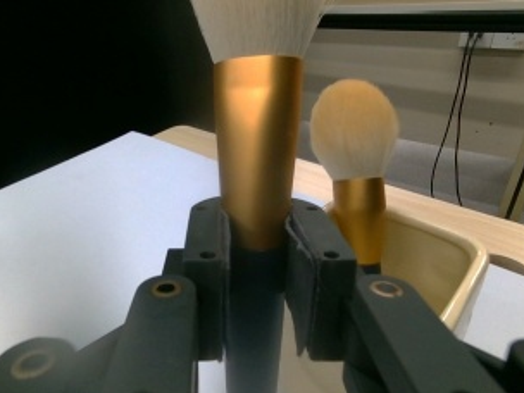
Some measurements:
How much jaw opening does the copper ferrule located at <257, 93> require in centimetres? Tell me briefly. Something like 1.7 cm.
